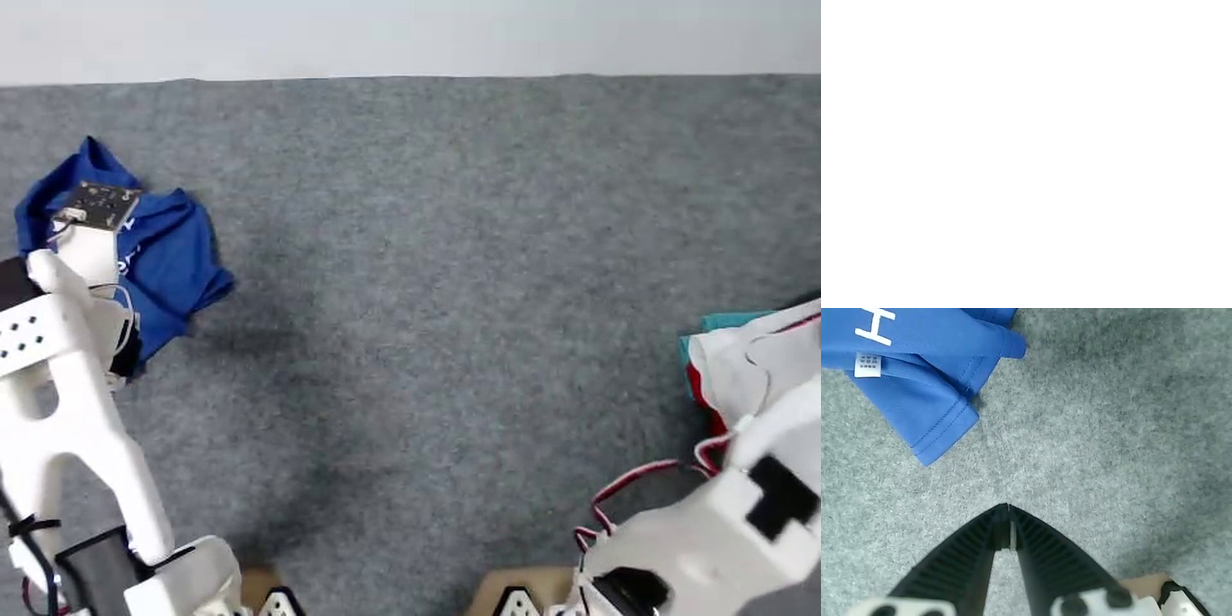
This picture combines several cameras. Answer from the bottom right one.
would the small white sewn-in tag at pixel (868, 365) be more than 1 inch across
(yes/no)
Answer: No.
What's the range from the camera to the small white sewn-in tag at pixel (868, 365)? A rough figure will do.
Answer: 6 inches.
